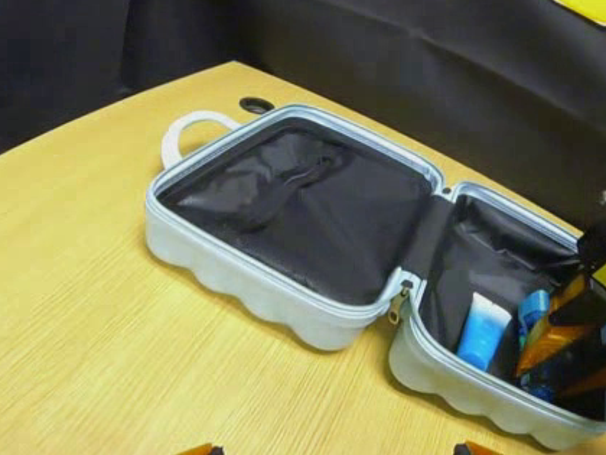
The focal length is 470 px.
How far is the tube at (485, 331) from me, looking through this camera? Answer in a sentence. The tube at (485, 331) appears at a camera distance of 14.6 in.
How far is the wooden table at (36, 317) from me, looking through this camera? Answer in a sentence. The wooden table at (36, 317) appears at a camera distance of 10.9 in.
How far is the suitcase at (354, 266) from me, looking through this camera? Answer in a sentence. The suitcase at (354, 266) appears at a camera distance of 14.0 in.
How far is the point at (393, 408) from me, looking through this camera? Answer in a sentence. The point at (393, 408) appears at a camera distance of 12.1 in.
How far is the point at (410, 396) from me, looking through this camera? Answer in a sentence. The point at (410, 396) appears at a camera distance of 12.6 in.
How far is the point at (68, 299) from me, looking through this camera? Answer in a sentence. The point at (68, 299) appears at a camera distance of 11.7 in.
